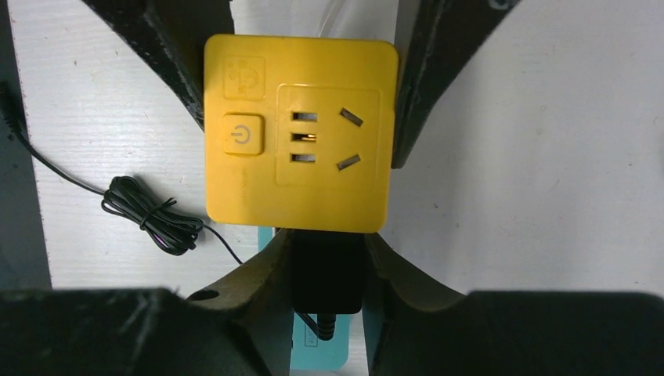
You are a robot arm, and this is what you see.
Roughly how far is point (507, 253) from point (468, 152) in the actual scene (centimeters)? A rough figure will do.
6
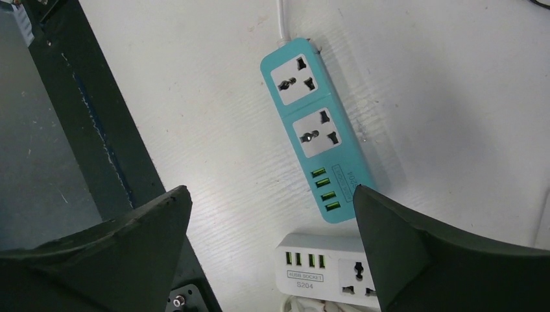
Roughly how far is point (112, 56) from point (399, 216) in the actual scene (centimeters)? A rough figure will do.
39
